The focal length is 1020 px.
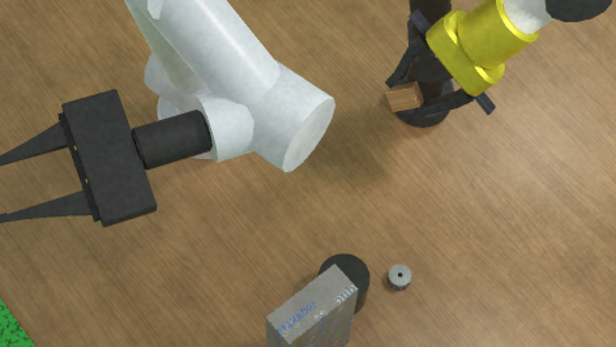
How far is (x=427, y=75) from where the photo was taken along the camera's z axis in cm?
124.3

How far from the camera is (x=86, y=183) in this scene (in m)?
0.996

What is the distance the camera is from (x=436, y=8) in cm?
114.1

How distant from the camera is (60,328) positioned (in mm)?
1216

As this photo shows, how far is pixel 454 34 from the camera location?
1025mm

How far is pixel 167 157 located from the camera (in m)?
1.014

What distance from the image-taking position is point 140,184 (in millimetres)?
1001

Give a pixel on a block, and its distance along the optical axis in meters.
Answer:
(405, 97), 1.109 meters

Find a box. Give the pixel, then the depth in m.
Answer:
(311, 326), 1.030 m

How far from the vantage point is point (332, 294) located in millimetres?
1046
